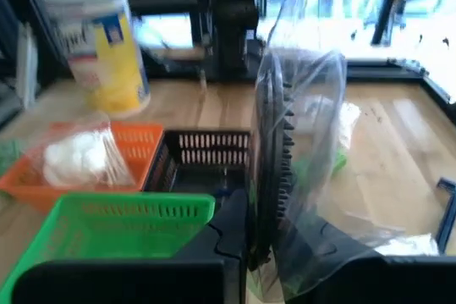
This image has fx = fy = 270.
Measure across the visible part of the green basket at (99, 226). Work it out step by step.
True size ≈ 16.2 cm
Edge pixels: (24, 252), (213, 198)
Size in the image = sqrt((213 - 24)^2 + (252 - 198)^2) = 197 px
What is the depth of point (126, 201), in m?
0.265
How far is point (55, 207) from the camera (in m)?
0.254
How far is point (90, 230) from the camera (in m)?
0.287
